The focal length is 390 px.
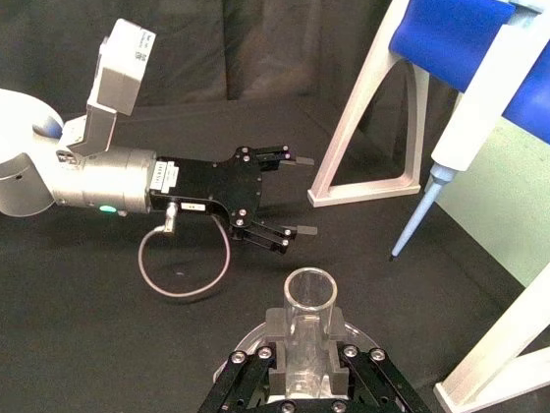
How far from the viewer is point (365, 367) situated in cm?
13.3

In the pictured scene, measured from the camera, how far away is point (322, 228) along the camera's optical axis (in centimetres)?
48.0

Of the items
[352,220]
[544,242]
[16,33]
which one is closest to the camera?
[352,220]

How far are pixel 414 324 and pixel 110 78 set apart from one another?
0.34 meters

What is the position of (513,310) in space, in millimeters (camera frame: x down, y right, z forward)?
(71, 163, 265)

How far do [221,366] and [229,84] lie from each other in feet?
1.81

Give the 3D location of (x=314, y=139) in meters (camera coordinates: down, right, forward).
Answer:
(-0.114, 0.067, 0.652)

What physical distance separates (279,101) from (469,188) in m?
0.46

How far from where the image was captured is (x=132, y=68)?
0.22m

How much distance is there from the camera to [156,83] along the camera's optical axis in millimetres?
698

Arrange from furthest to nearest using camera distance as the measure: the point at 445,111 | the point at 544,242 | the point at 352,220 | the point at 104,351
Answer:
1. the point at 445,111
2. the point at 544,242
3. the point at 352,220
4. the point at 104,351

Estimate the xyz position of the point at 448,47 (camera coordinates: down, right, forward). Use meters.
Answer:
(-0.138, 0.151, 0.332)

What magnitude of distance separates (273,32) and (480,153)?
488mm

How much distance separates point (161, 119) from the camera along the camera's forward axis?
26.80 inches

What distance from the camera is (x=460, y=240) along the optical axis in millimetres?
474

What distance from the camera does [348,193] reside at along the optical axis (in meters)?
0.52

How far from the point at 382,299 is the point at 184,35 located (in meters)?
0.54

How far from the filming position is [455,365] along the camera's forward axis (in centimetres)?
35.1

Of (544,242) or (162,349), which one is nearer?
(162,349)

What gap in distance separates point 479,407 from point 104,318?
0.33 m

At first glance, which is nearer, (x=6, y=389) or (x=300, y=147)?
(x=6, y=389)

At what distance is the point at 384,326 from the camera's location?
378mm

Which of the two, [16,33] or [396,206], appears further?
[16,33]
